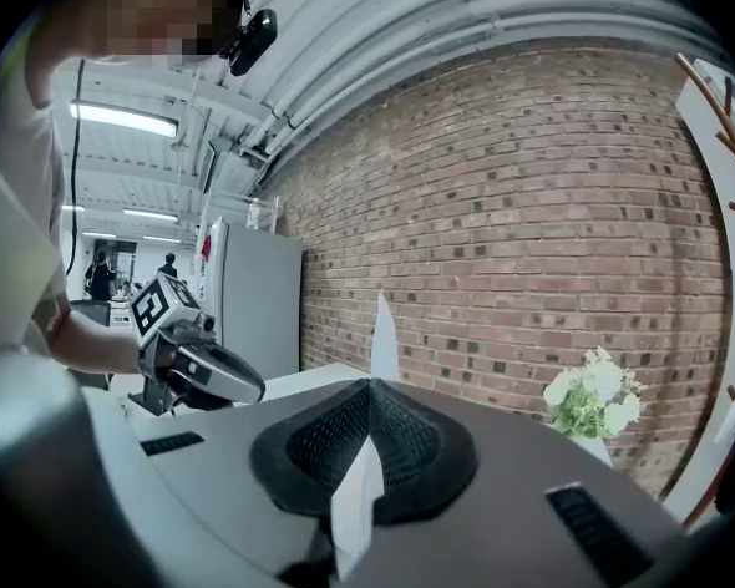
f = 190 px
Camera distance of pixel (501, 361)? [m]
Approx. 0.559 metres
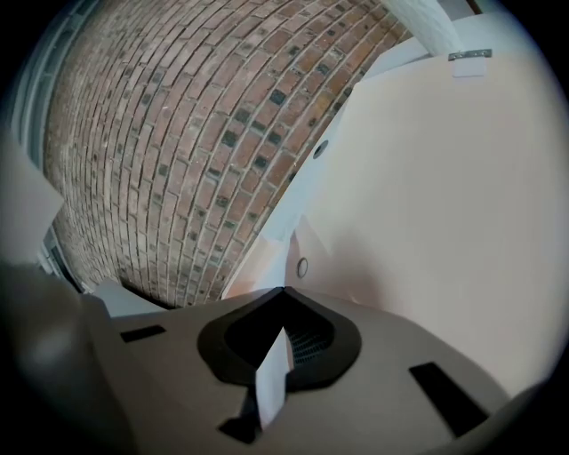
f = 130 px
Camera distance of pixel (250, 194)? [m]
Approx. 0.435 metres
